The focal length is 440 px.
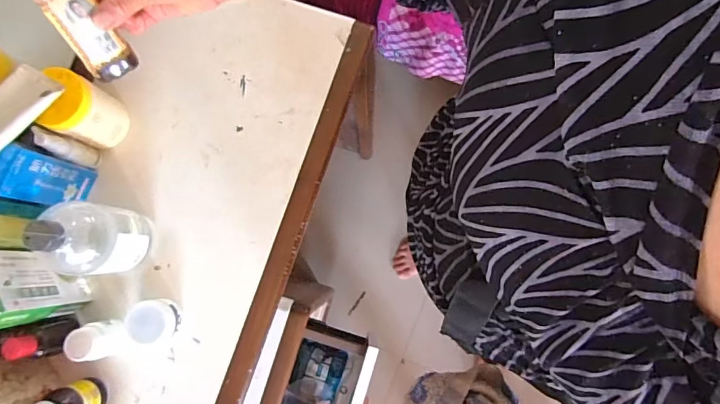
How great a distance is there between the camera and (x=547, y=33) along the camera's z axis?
199 mm

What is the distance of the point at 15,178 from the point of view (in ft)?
1.52

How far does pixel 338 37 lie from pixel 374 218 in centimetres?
78.3

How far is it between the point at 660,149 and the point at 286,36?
52.4 centimetres

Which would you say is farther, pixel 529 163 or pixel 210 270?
pixel 210 270

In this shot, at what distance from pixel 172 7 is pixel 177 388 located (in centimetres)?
43.7

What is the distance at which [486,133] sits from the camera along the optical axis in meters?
0.25

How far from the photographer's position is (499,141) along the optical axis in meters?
0.24

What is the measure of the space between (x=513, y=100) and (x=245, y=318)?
1.470 feet

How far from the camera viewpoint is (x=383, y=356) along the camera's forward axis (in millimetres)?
1247

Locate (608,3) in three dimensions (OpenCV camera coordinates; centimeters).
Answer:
(9.6, -7.6, 16.9)

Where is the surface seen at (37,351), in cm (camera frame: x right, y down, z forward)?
(-35.5, 16.4, 48.4)

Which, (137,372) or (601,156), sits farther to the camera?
(137,372)

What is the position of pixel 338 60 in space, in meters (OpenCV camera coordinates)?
(-0.029, -0.193, 0.602)

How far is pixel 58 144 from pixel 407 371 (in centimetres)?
103.7

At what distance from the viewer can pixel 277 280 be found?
565 millimetres

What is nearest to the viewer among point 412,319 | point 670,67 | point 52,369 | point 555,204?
point 670,67

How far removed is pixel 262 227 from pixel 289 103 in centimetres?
17.0

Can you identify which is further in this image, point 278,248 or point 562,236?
point 278,248

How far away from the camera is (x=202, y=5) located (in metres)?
0.44

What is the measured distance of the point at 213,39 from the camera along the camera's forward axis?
603mm

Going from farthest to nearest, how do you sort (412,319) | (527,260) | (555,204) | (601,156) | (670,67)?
(412,319) → (527,260) → (555,204) → (601,156) → (670,67)

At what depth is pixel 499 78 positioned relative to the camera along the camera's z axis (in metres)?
0.23
